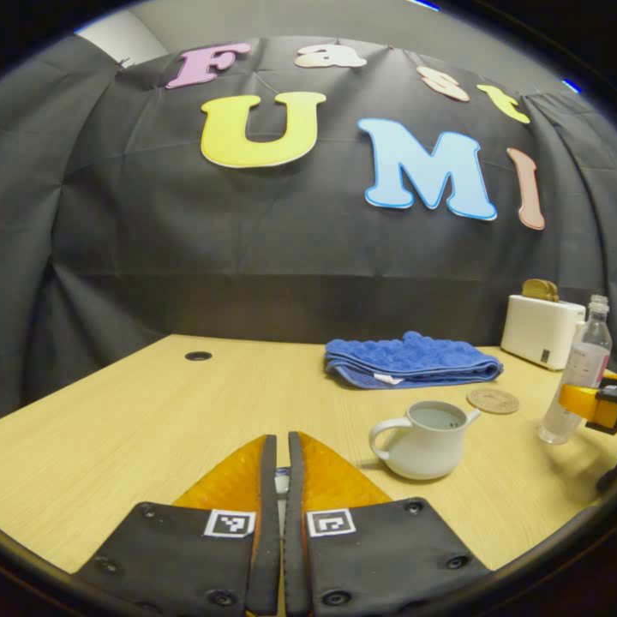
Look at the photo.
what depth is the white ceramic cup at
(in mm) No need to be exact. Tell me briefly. 188 millimeters.
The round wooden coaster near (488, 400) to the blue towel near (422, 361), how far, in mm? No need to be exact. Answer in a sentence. That's roughly 163 millimeters.
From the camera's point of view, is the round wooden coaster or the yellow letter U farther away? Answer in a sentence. The yellow letter U is the farther one.
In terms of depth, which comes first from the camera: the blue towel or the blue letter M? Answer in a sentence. The blue towel is nearer.
